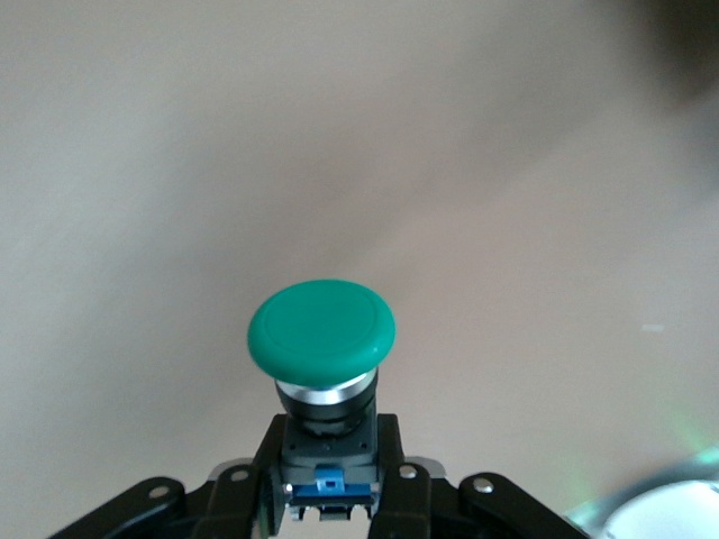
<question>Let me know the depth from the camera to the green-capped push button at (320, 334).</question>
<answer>About 11.3 cm from the camera.</answer>
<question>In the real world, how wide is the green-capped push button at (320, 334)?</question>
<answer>The green-capped push button at (320, 334): about 3.9 cm.</answer>
